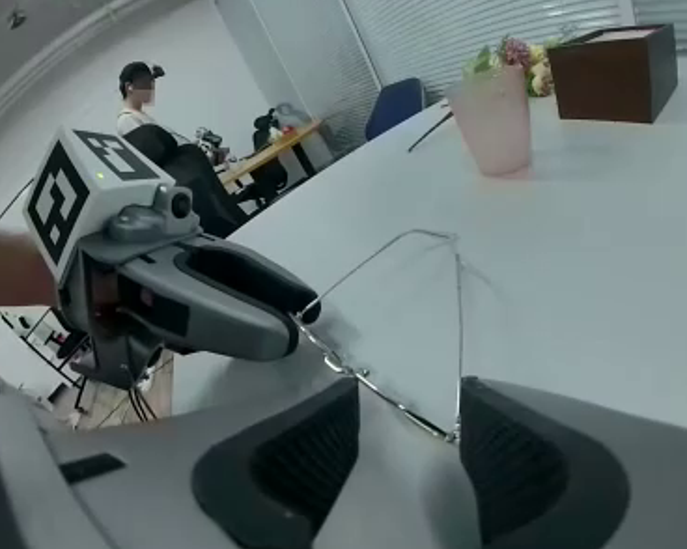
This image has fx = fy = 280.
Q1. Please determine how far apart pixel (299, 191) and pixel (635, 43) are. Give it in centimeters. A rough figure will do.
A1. about 58 cm

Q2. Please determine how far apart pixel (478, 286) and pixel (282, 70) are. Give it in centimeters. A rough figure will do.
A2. about 258 cm

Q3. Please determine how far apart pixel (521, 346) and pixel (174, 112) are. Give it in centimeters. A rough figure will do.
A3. about 369 cm

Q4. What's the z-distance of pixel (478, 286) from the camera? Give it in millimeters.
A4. about 169 mm

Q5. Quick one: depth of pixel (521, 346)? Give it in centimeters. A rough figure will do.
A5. about 13 cm

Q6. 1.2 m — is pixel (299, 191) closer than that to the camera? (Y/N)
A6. Y

